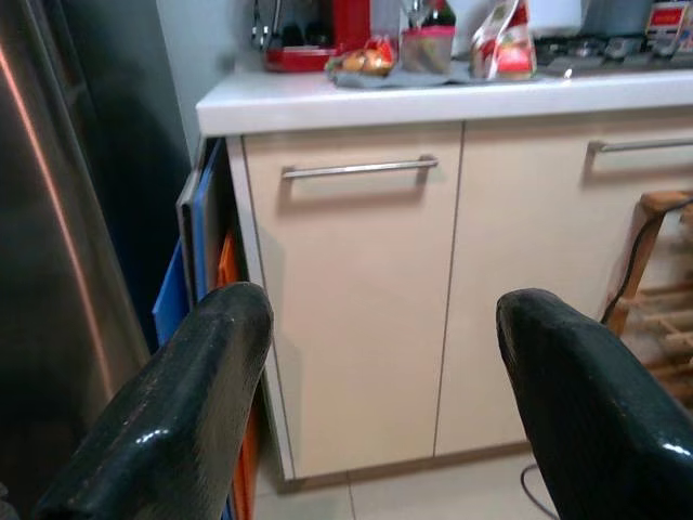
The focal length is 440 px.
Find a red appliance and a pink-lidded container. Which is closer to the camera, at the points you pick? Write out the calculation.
Red appliance: pixel (348, 16), depth ≈ 81.6 cm
Pink-lidded container: pixel (427, 46), depth ≈ 65.2 cm
Compare the depths: 65.2 < 81.6
Closer: pink-lidded container
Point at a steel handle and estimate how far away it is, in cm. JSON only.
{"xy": [427, 161], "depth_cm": 59.1}
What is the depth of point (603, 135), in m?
0.626
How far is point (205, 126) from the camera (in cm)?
51.8
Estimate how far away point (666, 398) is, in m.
0.061
